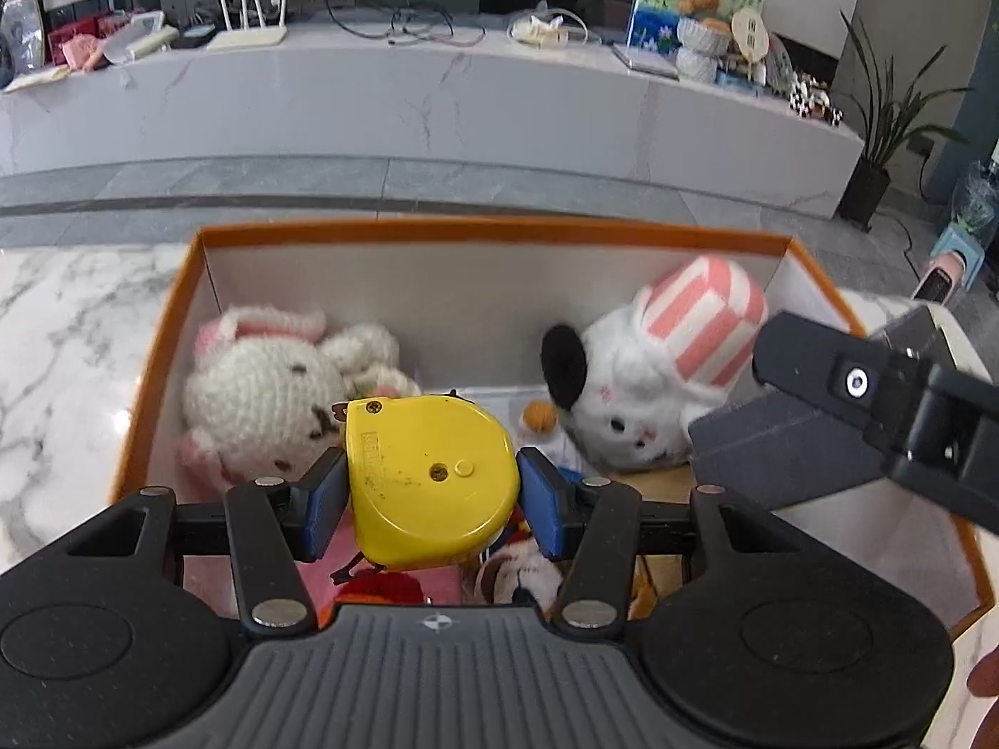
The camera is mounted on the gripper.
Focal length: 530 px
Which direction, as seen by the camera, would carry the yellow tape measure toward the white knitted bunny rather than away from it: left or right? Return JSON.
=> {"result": "left"}
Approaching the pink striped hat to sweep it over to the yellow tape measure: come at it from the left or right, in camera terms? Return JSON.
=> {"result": "right"}
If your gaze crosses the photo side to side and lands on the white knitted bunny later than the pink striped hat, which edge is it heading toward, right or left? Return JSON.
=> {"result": "left"}
